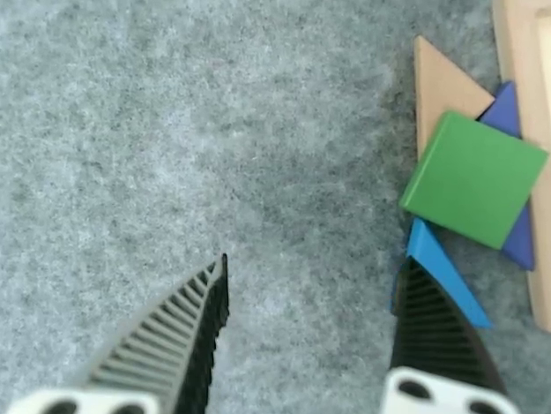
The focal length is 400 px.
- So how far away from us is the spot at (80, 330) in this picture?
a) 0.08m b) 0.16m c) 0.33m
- b)
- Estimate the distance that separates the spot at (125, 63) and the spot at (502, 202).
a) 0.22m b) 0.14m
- b)
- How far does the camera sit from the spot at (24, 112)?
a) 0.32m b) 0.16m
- b)
